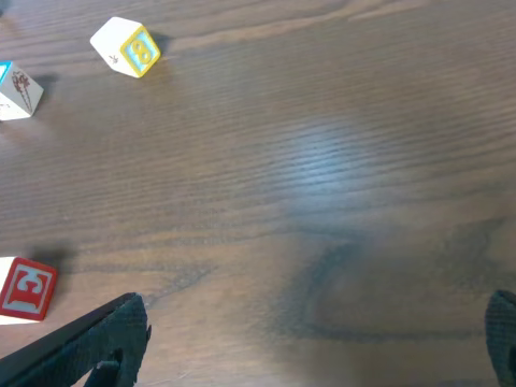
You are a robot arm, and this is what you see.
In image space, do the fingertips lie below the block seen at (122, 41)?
yes

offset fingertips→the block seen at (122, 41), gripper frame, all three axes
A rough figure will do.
left 5 in, up 3 in and forward 8 in

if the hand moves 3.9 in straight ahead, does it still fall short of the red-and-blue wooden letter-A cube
no

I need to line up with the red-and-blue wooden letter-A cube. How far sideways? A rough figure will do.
left 6 in

